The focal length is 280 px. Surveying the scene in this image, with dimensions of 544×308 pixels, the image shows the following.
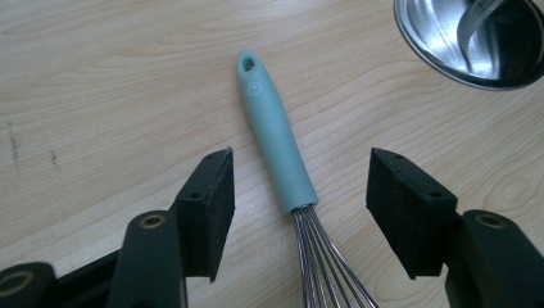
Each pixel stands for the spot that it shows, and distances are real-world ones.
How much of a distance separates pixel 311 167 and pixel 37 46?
0.736ft

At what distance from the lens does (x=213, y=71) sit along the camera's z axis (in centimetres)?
21.4

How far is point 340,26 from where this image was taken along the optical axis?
0.790 feet

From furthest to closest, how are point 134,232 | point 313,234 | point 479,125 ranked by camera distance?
point 479,125
point 313,234
point 134,232

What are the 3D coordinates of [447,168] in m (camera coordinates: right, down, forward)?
(0.126, 0.011, 0.200)

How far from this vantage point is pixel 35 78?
20.0cm

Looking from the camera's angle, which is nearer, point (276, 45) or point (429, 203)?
point (429, 203)

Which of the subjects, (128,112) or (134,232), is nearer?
(134,232)

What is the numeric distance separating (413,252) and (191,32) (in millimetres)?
222

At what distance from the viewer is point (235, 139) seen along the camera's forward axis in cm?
19.5

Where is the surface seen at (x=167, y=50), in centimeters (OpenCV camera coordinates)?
(-8.2, -8.1, 21.8)

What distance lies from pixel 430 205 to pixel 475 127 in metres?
0.19

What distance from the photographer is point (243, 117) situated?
20.2cm

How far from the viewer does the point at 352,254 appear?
0.568 ft

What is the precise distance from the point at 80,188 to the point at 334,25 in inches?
9.05

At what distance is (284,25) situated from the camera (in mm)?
236

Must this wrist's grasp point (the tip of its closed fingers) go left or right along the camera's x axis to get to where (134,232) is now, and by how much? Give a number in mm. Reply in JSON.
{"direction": "left", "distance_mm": 41}

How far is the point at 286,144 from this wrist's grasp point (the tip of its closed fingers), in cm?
5.7

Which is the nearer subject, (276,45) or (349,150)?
(349,150)

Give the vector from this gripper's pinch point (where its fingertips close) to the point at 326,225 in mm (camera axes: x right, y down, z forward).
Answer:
(25, 38, 65)

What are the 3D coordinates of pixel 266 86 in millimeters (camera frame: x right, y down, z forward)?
(-4, -45, 185)

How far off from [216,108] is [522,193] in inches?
9.00

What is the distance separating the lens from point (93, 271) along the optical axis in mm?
62

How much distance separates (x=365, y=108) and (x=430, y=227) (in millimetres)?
155

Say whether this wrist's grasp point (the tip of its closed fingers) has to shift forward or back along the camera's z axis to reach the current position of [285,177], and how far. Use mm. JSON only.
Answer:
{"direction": "forward", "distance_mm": 48}

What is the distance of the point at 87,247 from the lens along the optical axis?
0.16 m

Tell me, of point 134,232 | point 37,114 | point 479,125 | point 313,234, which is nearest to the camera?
point 134,232
